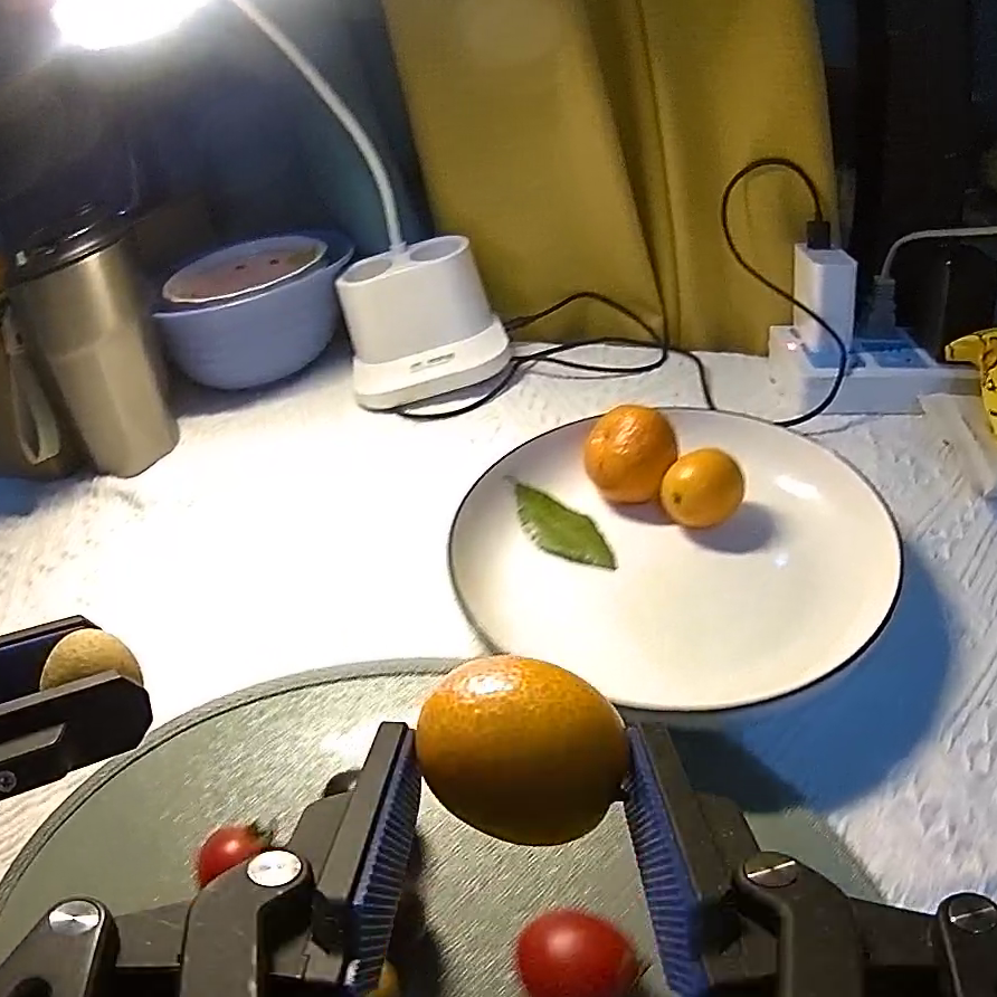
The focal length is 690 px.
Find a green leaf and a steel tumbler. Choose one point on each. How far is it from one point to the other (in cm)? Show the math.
Green leaf: at (566, 522), depth ~ 30.3 cm
Steel tumbler: at (94, 354), depth ~ 33.1 cm
Gap in the image plane ~ 28.5 cm
Depth gap = 33.1 - 30.3 = 2.8 cm
Total distance = sqrt(gap in the image plane**2 + depth gap**2) = sqrt(28.5**2 + 2.8**2) = 28.6 cm
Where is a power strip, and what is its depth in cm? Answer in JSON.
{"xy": [863, 360], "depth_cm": 35.3}
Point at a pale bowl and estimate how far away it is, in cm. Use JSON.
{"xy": [250, 298], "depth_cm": 37.7}
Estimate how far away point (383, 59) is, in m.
0.35
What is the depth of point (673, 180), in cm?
36.0
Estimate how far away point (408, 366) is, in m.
0.42
